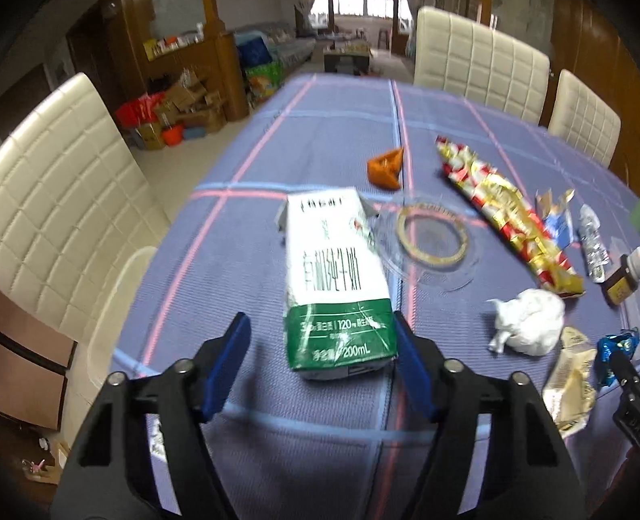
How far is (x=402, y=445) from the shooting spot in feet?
0.332

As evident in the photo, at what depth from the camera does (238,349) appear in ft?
0.319

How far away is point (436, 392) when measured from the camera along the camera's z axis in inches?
2.55

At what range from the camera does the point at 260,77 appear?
1.946 m

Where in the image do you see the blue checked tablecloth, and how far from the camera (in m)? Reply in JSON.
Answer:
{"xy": [279, 131], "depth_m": 0.269}

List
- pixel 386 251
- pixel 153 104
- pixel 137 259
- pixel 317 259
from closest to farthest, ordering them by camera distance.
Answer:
pixel 317 259, pixel 386 251, pixel 137 259, pixel 153 104

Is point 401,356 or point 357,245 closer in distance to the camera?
point 401,356

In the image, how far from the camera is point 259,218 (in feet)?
0.627

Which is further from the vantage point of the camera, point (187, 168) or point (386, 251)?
point (187, 168)

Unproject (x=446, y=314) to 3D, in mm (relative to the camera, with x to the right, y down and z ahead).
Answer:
(81, 35, 142)

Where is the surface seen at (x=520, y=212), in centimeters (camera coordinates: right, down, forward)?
(18.6, -4.3, 17.2)

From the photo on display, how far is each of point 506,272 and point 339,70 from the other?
3.339m

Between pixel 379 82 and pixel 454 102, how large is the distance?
6.00 inches

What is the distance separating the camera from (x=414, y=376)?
0.079 meters

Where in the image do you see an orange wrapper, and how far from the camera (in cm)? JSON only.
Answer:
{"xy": [386, 168], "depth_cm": 20.1}

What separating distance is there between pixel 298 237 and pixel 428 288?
3.57 inches

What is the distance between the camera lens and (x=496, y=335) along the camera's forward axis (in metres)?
0.125

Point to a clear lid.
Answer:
(431, 239)

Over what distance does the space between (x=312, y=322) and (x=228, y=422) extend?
0.080 meters

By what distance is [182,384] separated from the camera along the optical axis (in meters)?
0.063
